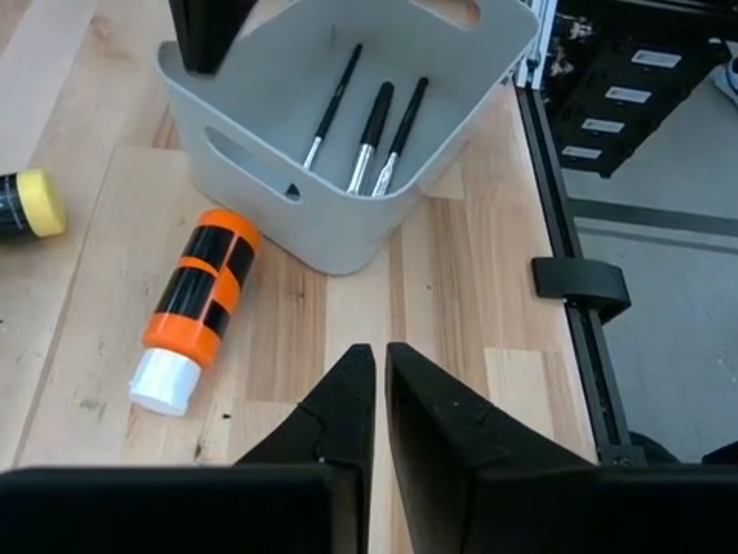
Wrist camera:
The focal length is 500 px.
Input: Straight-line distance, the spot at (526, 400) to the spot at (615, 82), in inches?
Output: About 15.6 in.
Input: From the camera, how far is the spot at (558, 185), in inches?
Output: About 13.9 in.
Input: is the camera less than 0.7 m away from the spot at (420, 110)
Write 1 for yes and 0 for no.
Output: 1
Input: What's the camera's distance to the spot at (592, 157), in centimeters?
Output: It's 60.5 cm away.
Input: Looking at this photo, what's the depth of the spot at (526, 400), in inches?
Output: 10.5 in, roughly.
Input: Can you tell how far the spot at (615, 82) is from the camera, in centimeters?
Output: About 51.5 cm from the camera.
